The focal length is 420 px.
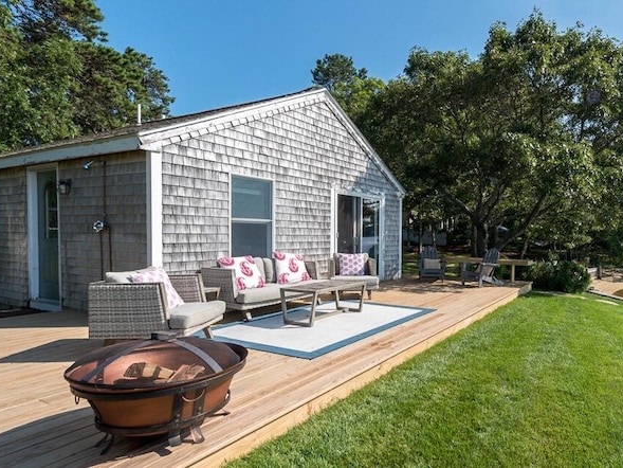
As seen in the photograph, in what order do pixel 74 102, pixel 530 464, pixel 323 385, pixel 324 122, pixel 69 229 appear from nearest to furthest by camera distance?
pixel 530 464 < pixel 323 385 < pixel 69 229 < pixel 324 122 < pixel 74 102

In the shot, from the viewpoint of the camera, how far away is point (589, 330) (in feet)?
20.1

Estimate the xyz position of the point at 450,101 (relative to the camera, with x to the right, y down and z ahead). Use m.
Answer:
(3.61, -3.46, 10.94)

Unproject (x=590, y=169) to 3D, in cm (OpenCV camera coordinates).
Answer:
(555, -127, 835)

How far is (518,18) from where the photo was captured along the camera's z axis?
10.0 m

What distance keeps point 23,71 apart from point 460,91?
39.1 feet

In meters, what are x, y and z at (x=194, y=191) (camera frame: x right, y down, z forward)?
(-1.58, -0.58, 5.67)

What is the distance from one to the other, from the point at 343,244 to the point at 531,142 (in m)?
4.32

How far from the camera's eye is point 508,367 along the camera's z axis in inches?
162

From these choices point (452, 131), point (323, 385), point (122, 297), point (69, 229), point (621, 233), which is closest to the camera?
point (323, 385)

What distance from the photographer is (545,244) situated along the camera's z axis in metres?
19.6

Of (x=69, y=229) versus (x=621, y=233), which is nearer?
(x=69, y=229)

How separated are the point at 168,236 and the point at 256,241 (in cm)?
171

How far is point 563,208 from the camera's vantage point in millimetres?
10992

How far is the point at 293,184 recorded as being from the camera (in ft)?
24.4

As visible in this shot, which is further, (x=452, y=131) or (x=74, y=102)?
(x=74, y=102)

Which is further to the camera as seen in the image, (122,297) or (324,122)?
(324,122)

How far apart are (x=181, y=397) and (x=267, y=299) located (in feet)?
11.6

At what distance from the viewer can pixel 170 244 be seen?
5401 mm

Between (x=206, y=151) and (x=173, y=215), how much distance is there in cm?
104

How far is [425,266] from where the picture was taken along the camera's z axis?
32.7 ft

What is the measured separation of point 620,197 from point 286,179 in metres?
7.66

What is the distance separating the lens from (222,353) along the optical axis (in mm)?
2356
